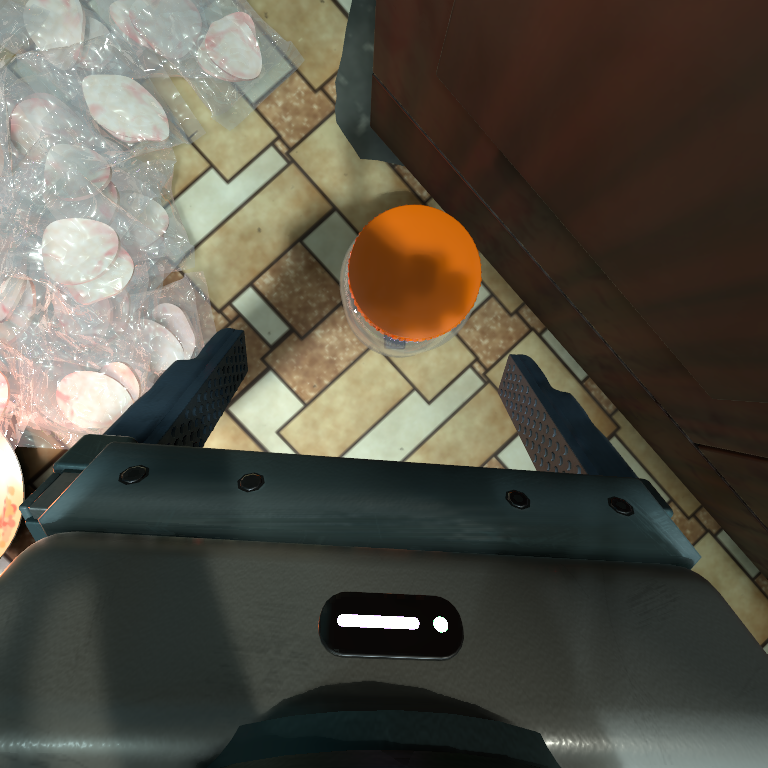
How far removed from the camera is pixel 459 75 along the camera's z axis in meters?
0.259

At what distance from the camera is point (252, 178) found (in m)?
0.417

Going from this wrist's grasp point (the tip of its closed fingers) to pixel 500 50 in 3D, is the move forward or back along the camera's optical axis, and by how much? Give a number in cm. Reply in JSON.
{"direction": "forward", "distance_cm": 5.8}

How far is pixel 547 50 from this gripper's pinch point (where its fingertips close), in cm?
19.3

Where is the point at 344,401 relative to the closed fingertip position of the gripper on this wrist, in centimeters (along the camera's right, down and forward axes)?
(-4.2, 2.9, 26.6)

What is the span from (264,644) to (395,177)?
0.465 metres

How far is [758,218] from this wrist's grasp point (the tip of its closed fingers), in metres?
0.195

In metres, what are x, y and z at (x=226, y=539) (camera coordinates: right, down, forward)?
(-0.026, 0.025, 0.061)

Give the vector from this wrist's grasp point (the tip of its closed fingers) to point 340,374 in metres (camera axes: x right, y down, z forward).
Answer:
(-0.047, -0.001, 0.265)

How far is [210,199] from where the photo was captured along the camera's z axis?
0.414m

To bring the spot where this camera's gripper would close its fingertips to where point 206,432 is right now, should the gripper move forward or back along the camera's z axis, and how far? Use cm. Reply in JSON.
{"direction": "back", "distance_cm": 4.1}

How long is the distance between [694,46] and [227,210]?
0.401 metres

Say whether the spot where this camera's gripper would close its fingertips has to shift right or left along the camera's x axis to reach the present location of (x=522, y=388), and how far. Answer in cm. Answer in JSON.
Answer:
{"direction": "right", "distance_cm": 5.6}

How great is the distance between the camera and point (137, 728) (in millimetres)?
39

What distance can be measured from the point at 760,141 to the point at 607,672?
0.720ft

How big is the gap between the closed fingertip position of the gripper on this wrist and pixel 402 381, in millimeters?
271

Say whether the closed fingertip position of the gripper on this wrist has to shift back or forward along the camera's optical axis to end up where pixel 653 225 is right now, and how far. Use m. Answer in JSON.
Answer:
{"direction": "forward", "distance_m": 0.063}

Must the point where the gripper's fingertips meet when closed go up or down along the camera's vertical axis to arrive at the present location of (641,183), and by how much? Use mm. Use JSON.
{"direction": "up", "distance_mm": 104}

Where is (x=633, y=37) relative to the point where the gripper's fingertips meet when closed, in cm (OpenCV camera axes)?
(11.3, -14.4, 0.3)

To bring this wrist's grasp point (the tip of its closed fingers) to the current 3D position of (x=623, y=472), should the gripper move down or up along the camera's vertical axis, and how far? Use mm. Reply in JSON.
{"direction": "down", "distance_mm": 33}
